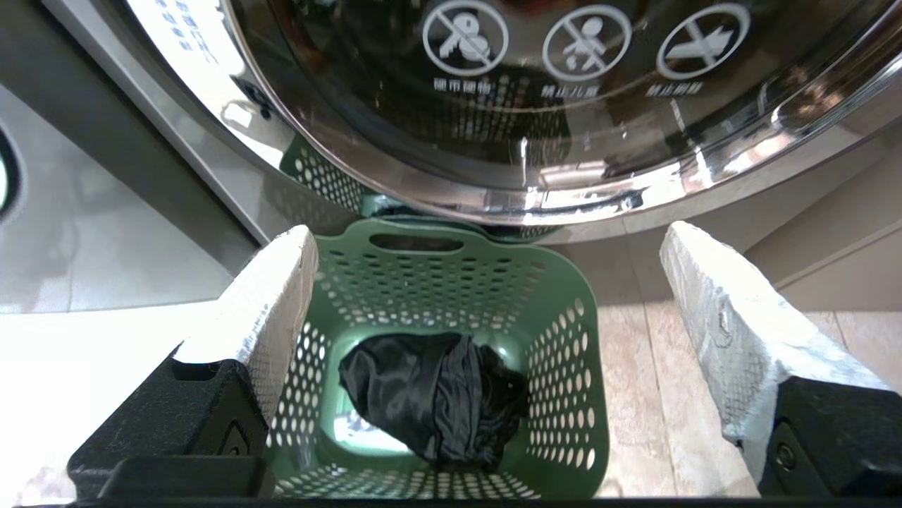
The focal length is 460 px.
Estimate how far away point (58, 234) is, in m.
0.521
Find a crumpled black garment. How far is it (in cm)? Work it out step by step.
Position in the image: (433, 395)
Endpoints: (364, 340), (508, 439)
Span in the image = sqrt((508 - 364)^2 + (439 - 340)^2) = 175 px
Actual span ≈ 25.4 cm
Distance = focal length * actual span / span in the image = 460 * 25.4 / 175 = 66.8 cm
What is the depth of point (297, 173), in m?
0.395
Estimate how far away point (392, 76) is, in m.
0.309
